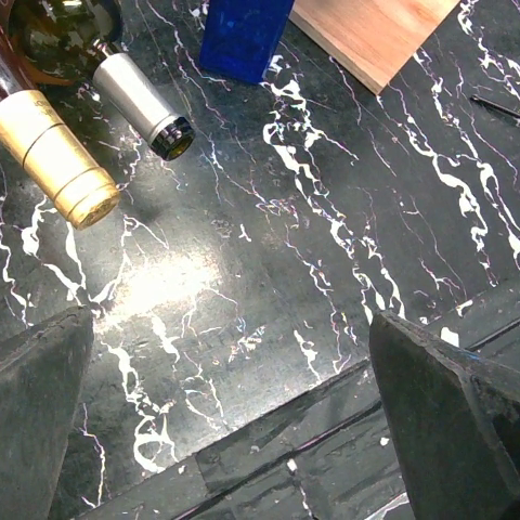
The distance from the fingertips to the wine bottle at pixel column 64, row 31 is 23.4 centimetres.
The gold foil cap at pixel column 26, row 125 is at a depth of 20.8 centimetres.
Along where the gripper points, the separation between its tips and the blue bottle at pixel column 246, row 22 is 28.5 centimetres.
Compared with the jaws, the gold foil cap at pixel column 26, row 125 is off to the left.
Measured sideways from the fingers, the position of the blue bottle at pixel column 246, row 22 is 1.0 centimetres right.
